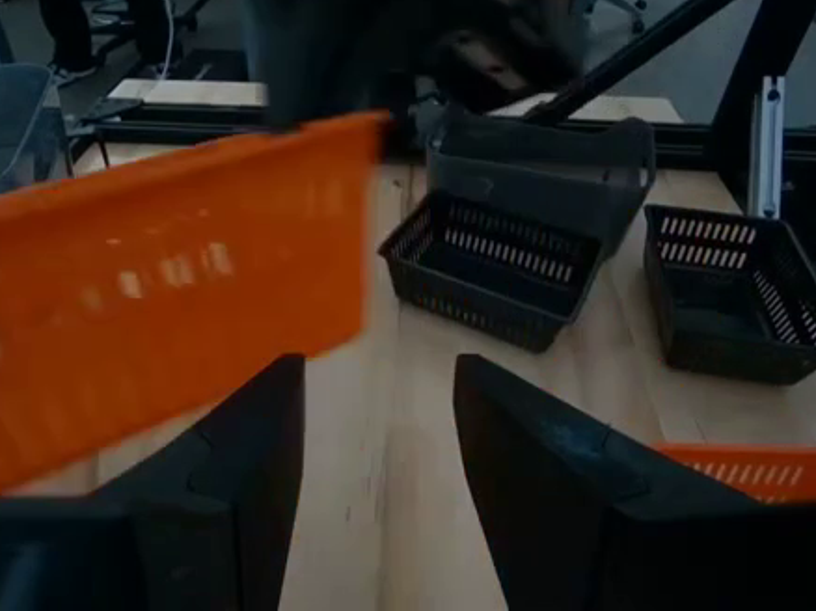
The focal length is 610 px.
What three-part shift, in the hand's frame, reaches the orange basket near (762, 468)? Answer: Head 9.2 in right, 6.3 in down and 7.4 in forward.
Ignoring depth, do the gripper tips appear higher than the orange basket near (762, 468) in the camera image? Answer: Yes.
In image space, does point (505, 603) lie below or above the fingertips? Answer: Point (505, 603) appears below the fingertips in the photo.
